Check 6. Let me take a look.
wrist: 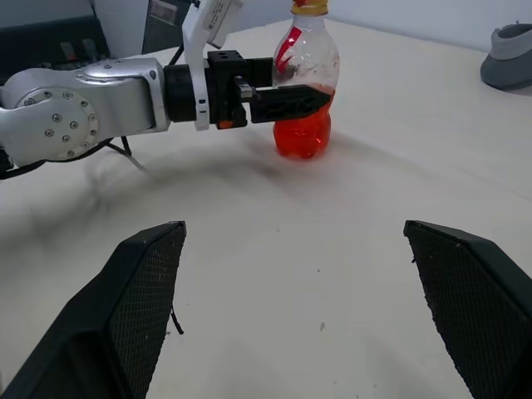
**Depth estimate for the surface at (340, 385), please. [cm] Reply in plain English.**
Roughly 19.1 centimetres from the viewpoint.

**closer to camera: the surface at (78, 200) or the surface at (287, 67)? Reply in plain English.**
The surface at (287, 67), I think.

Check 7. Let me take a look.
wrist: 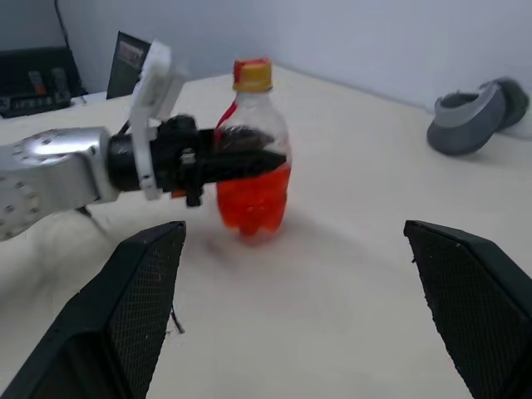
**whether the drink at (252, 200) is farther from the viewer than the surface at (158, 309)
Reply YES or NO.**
YES

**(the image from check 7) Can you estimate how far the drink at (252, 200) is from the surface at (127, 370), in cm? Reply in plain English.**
Approximately 24.3 centimetres.

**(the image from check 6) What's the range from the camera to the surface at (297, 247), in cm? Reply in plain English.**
About 27.8 centimetres from the camera.

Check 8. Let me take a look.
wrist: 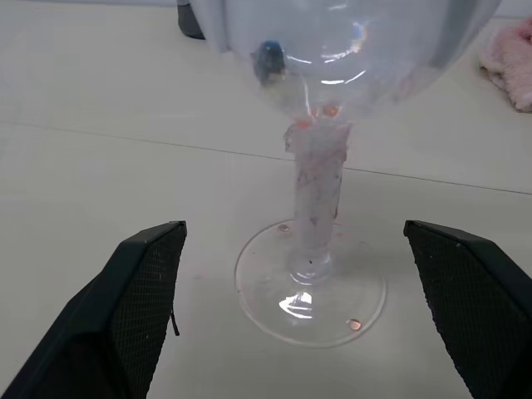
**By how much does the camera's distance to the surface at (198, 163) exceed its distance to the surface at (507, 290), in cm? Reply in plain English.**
19.6 centimetres farther.

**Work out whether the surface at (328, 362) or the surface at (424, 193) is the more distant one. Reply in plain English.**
That would be the surface at (424, 193).

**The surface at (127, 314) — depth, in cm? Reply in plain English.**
It's about 6.2 centimetres away.

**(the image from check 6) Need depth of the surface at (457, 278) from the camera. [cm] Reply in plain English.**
That's 7.7 centimetres.

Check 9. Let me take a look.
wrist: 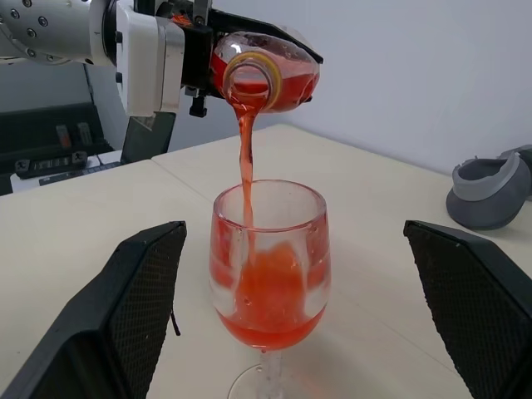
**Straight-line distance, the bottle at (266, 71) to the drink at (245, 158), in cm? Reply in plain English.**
Close to 4.8 centimetres.

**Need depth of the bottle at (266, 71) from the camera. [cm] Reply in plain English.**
I'd say 16.3 centimetres.

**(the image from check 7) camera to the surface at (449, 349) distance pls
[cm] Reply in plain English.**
8.0 centimetres from the camera.

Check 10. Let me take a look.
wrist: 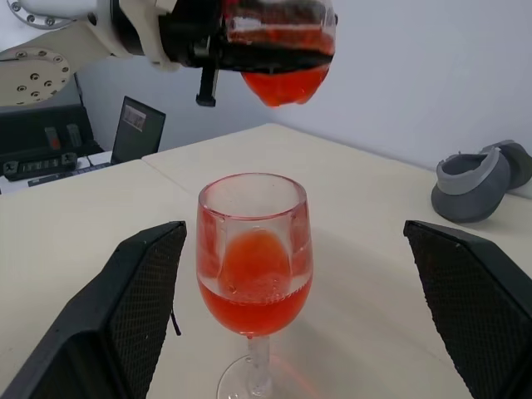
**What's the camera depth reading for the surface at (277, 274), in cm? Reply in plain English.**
Somewhere near 17.5 centimetres.

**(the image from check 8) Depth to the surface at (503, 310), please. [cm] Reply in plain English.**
The depth is 6.2 centimetres.

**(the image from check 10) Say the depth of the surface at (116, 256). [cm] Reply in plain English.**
The depth is 7.2 centimetres.

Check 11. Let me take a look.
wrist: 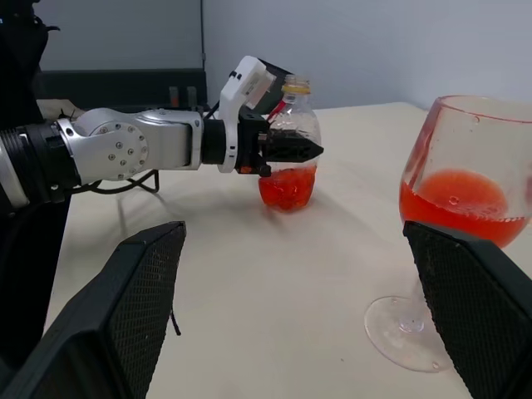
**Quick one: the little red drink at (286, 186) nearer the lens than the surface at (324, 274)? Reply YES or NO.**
NO

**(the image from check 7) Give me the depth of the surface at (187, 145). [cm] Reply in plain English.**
The surface at (187, 145) sits about 26.5 centimetres away.

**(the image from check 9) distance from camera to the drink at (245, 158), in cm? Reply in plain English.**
Estimated at 18.7 centimetres.

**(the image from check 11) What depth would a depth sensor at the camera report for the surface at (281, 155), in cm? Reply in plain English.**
Somewhere near 35.9 centimetres.

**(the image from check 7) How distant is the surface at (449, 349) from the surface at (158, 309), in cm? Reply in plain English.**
Best guess: 7.2 centimetres.

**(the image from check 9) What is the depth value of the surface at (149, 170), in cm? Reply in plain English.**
Roughly 69.5 centimetres from the viewpoint.

